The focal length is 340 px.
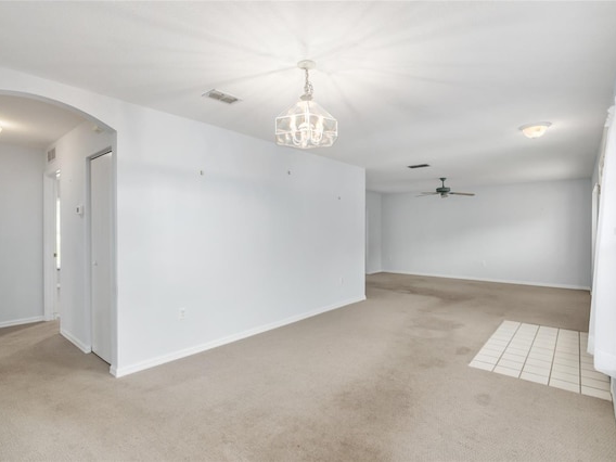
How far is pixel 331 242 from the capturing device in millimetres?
5573

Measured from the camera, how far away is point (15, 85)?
247cm

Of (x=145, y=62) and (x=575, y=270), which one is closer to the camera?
(x=145, y=62)

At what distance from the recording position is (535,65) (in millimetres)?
2397

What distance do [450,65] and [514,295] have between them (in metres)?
5.91

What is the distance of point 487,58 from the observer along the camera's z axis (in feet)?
7.49

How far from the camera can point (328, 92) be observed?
286cm

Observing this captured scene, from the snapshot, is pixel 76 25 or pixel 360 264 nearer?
pixel 76 25

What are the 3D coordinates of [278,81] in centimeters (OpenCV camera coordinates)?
(-23, -115, 265)

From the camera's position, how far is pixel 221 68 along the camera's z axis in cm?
242

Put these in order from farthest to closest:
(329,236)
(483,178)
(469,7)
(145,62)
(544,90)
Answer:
(483,178) → (329,236) → (544,90) → (145,62) → (469,7)

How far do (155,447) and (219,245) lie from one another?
6.99 ft

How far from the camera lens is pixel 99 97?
293cm

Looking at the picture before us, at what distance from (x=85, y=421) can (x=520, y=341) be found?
4359 millimetres

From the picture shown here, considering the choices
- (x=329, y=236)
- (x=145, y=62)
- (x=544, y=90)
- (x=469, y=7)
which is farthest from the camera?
(x=329, y=236)

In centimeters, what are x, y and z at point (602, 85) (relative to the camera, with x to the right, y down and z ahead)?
(229, -114, 269)

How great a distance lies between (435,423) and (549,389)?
1.23 m

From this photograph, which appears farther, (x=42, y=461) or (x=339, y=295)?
(x=339, y=295)

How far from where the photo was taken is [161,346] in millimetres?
3365

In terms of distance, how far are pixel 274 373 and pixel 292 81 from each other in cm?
250

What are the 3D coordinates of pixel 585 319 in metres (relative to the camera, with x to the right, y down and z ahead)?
(4.07, 1.30, 5.07)

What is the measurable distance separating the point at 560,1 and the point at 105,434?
357cm

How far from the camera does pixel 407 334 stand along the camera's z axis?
14.1 ft
